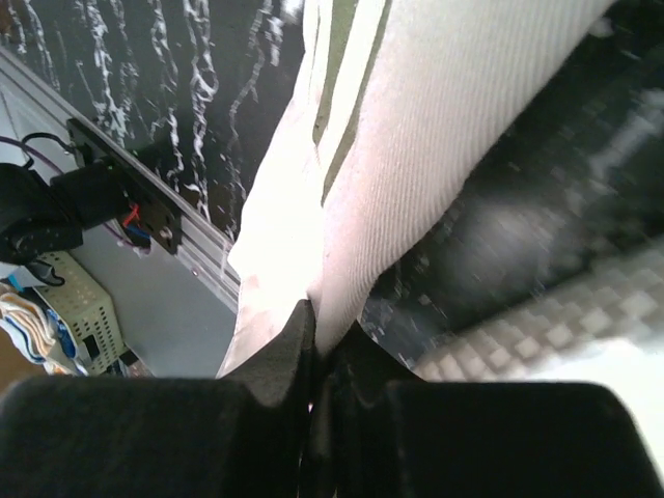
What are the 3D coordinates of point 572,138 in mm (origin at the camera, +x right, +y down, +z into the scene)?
(100, -48, 169)

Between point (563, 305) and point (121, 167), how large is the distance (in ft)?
1.420

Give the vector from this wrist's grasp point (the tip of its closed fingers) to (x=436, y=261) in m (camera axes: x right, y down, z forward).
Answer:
(0.064, -0.014, 0.094)

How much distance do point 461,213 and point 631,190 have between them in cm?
7.6

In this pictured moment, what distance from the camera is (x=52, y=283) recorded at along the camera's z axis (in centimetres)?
64.8

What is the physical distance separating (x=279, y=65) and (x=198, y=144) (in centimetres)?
12.4

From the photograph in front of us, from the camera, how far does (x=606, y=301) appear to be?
0.157 metres

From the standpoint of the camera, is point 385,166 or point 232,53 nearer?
point 385,166

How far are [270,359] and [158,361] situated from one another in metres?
0.729

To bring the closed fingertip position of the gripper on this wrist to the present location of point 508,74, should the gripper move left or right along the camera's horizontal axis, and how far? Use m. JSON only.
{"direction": "right", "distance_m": 0.041}

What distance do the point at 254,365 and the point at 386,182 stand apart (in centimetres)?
5.4

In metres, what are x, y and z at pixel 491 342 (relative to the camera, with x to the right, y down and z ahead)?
(0.077, 0.043, 0.197)

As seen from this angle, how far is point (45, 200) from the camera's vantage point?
37.4 centimetres

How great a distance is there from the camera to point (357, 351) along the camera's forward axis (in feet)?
0.304

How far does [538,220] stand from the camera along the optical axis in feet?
0.634

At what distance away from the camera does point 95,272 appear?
0.710 meters

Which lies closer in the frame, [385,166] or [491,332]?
[385,166]

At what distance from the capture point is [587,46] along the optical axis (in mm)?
152

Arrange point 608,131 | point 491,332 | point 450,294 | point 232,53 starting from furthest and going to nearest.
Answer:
point 232,53 > point 450,294 > point 491,332 > point 608,131

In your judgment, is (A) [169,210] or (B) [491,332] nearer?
(B) [491,332]

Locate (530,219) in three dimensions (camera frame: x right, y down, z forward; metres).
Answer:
(0.096, -0.016, 0.196)

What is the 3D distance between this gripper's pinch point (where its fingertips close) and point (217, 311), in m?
0.350

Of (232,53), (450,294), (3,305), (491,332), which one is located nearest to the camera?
(491,332)

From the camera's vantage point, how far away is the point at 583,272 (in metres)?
0.191

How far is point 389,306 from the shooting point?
11.27 inches

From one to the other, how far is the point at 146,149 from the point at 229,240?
12.8 cm

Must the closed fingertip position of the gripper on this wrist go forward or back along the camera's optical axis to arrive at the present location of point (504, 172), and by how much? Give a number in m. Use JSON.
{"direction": "forward", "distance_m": 0.044}
